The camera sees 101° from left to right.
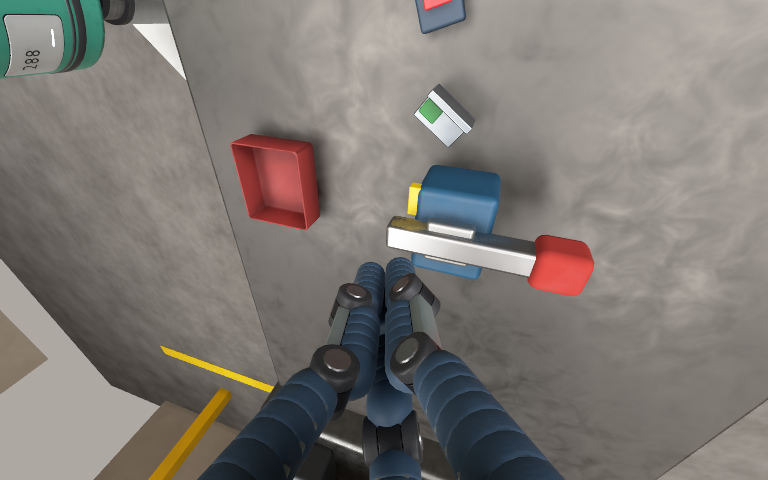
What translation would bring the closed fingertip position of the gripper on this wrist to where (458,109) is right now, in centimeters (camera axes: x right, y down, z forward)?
(8.9, -18.3, 21.7)

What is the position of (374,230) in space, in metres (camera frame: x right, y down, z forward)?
(-0.017, -0.017, 0.560)

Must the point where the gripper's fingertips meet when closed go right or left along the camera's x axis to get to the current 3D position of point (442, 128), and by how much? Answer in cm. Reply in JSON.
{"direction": "right", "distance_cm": 7.7}

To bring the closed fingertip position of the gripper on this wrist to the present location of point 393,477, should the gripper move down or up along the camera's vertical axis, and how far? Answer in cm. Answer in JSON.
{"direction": "down", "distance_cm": 4.3}

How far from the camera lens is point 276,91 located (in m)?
0.475

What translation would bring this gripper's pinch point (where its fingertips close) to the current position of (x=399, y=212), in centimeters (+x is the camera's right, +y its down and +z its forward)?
(2.4, -7.1, 35.8)

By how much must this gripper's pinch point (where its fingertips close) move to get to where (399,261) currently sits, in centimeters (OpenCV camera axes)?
(0.7, -1.4, -0.2)

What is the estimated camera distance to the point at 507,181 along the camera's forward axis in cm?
43.9

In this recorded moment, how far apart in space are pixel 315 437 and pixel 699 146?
48.2 cm

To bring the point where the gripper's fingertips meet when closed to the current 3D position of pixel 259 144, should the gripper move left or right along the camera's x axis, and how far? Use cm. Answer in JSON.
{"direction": "left", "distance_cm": 19.3}

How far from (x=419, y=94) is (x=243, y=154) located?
0.998 ft

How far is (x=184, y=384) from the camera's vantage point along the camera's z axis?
393.2cm

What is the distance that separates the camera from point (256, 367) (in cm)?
301.2

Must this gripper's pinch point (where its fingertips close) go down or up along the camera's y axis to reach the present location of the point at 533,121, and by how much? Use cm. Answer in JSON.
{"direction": "up", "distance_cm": 17.1}

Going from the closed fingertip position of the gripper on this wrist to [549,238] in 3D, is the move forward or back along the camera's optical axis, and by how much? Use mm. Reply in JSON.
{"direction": "forward", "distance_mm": 205}

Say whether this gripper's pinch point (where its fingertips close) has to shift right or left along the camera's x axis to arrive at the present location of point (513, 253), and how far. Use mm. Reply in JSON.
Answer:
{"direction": "right", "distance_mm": 149}

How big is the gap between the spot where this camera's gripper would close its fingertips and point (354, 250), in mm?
441

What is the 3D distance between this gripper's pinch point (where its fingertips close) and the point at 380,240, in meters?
0.404

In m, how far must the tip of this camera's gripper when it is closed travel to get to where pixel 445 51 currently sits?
0.336

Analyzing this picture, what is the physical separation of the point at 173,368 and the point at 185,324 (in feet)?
3.983
